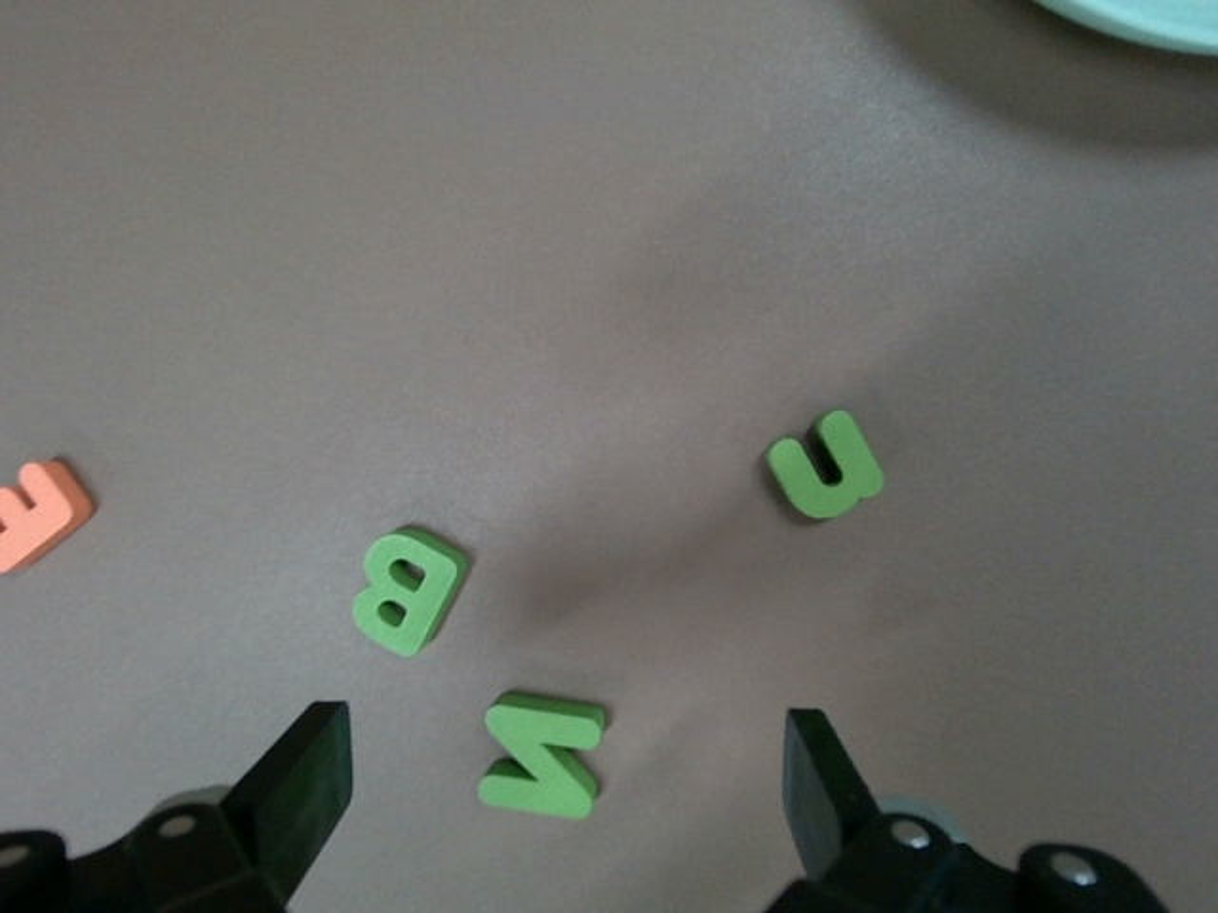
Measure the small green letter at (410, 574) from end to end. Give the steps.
Actual span: about 3.3 cm
Edge pixels: (377, 641), (431, 534)
Span in pixels = sqrt((431 - 377)^2 + (641 - 534)^2) = 120 px
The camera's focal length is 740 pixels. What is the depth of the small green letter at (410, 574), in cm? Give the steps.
Depth = focal length * actual span / span in pixels = 740 * 3.3 / 120 = 20.4 cm
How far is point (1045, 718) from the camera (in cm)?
19.9
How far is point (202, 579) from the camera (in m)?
0.211
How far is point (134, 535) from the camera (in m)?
0.211
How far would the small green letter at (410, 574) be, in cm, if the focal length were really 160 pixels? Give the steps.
Depth = focal length * actual span / span in pixels = 160 * 3.3 / 120 = 4.4 cm
